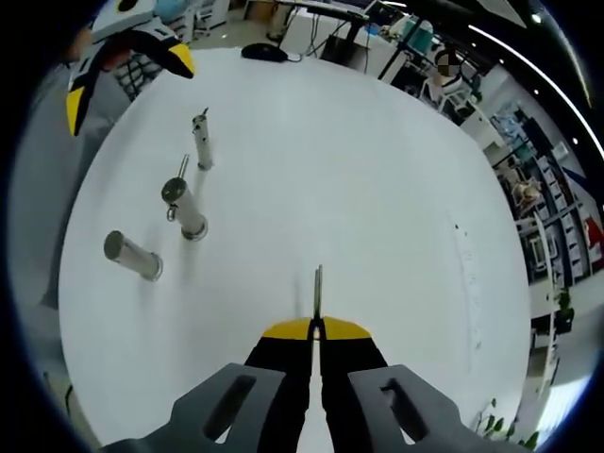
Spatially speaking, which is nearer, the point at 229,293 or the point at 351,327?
the point at 351,327

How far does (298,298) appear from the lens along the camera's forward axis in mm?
167

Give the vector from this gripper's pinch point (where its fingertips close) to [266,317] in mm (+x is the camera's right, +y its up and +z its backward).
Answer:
(-42, -11, -27)

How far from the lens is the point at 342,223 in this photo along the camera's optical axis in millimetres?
210

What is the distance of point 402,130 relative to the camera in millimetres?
345

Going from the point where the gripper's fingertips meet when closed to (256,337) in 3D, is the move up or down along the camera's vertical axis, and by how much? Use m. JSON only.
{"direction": "down", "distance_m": 0.026}

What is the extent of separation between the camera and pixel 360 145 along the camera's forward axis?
273 millimetres

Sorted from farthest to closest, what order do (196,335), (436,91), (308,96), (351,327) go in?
(436,91), (308,96), (196,335), (351,327)

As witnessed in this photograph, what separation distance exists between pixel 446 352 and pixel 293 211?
277 millimetres

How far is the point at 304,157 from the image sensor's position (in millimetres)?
229

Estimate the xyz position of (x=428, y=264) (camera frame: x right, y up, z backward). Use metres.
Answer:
(0.155, -0.045, -0.230)

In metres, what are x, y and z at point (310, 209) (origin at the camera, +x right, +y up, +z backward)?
(-0.001, 0.021, -0.204)

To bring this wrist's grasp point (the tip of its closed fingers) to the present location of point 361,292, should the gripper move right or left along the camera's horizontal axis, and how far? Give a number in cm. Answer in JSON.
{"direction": "right", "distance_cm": 4.5}

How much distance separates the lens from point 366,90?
0.38 m

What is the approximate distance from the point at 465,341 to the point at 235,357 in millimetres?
320

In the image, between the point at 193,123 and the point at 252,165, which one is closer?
the point at 193,123

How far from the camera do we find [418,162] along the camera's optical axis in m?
0.31

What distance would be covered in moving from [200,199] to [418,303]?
26.4cm

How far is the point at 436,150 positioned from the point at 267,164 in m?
0.39

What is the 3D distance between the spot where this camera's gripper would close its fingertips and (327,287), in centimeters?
5.5

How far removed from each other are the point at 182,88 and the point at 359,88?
14.69 inches

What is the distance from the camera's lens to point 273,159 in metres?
0.21

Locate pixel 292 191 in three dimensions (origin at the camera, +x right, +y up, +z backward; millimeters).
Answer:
(-21, 41, -206)

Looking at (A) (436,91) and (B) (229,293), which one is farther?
(A) (436,91)

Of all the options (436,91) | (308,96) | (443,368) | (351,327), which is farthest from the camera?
(436,91)

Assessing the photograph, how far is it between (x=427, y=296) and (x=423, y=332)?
0.151ft

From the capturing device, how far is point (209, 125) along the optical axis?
8.14 inches
